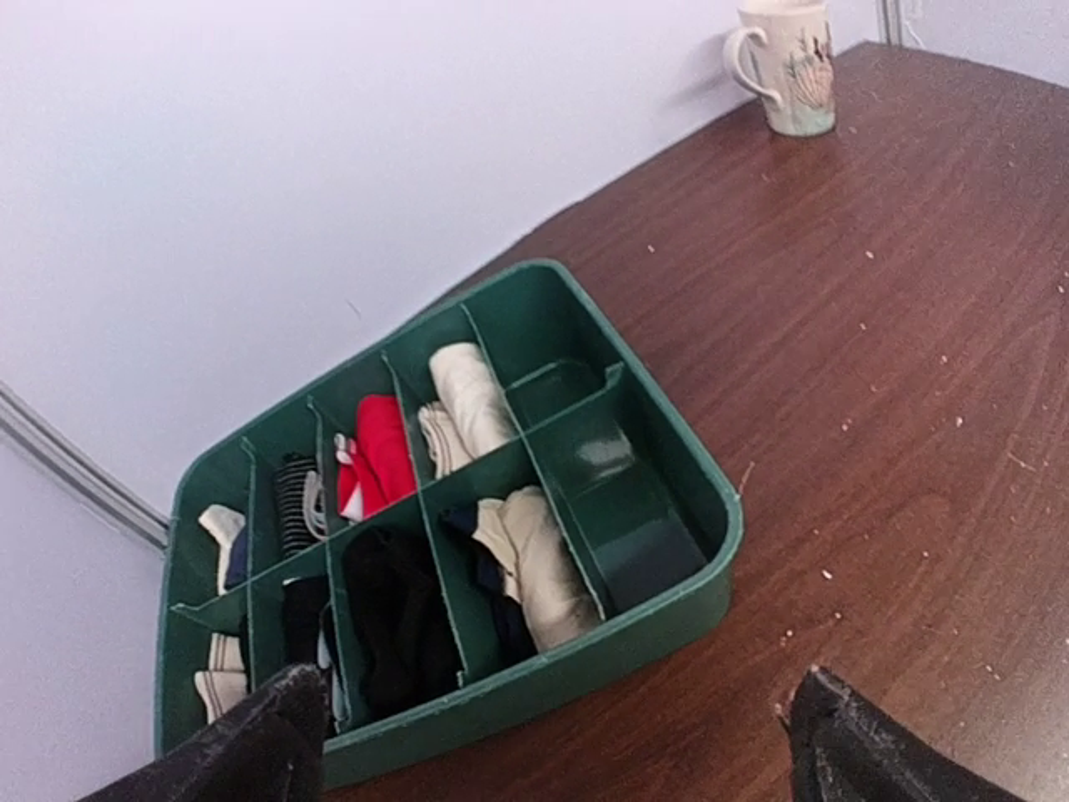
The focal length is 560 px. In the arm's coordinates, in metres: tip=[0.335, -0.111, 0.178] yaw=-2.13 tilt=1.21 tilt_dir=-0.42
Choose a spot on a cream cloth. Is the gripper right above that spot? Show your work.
Cream cloth: pixel (473, 400)
Going straight down, the gripper lands at: (687, 785)
Error right in the picture ≈ -0.087 m
Error up in the picture ≈ 0.204 m
Picture right, in the arm's axes = (cos(yaw), sin(yaw)) = (cos(-2.13), sin(-2.13)) = (-0.531, -0.848)
Picture up, in the arm's axes = (-sin(yaw), cos(yaw)) = (0.848, -0.531)
Move = error right × picture right + error up × picture up = -0.087 × (-0.531, -0.848) + 0.204 × (0.848, -0.531) = (0.219, -0.035) m
Target = tip + move = (0.335, -0.111) + (0.219, -0.035) = (0.554, -0.146) m
Length of the move = √(0.219² + (-0.035)²) = 0.222 m
Lined up (within 0.02 m)? 0.222 ≥ 0.02, so no
